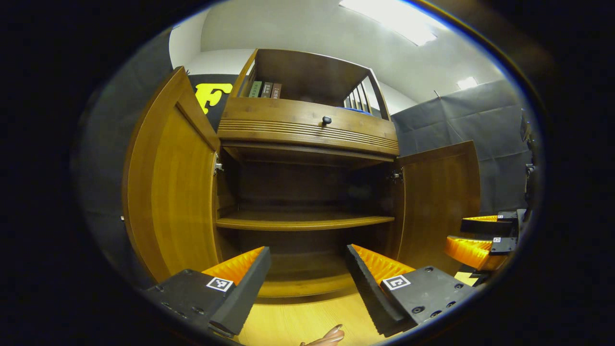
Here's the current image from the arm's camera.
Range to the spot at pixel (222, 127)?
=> Around 13.2 inches.
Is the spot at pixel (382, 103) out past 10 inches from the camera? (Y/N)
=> Y
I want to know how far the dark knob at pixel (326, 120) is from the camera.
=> Around 15.2 inches.
